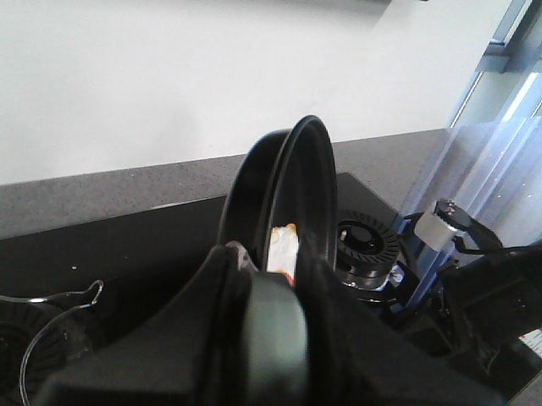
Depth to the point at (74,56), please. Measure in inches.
approx. 19.2 in
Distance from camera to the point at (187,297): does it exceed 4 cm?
yep
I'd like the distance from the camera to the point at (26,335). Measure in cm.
approx. 35.5 cm
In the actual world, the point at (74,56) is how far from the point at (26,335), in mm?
approx. 308 mm
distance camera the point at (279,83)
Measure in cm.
approx. 69.1 cm
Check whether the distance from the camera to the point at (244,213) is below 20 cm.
yep
